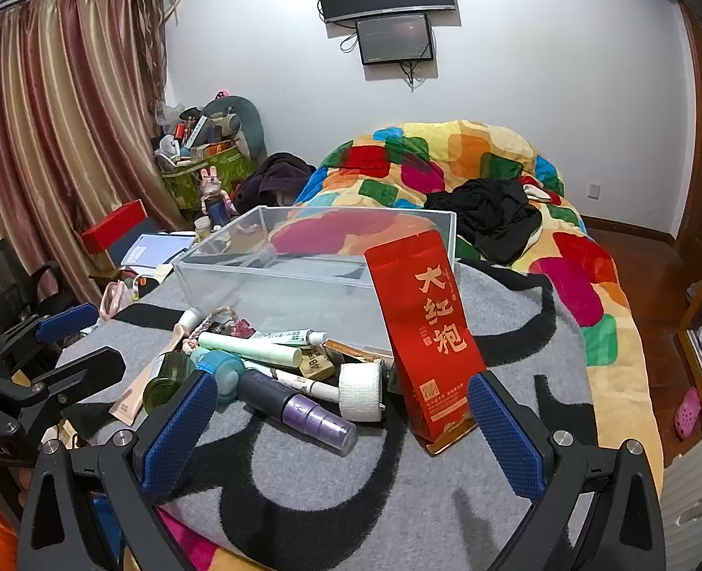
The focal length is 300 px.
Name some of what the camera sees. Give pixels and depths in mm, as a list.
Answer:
- red packet (430, 327): 175 mm
- white bandage roll (361, 389): 171 mm

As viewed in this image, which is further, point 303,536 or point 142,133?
point 142,133

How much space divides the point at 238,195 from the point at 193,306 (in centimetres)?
88.5

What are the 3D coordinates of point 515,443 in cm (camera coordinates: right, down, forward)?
(4.8, 4.5, 6.7)

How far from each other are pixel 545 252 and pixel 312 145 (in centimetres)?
165.0

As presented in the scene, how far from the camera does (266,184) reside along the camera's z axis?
1.01 m

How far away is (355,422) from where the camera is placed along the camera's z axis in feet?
0.62

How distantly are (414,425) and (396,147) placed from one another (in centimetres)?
86.3

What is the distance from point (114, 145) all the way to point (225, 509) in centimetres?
203.3

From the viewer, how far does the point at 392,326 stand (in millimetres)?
168

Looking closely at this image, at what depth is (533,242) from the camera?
56.1cm

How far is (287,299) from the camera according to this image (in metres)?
0.24

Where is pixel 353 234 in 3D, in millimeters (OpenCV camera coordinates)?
(3, -62, 362)

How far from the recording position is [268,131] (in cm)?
178.0

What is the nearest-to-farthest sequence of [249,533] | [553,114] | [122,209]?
[249,533]
[122,209]
[553,114]

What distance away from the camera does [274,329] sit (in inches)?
10.58

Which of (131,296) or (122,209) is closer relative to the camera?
(131,296)

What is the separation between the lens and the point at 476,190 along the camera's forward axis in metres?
0.71
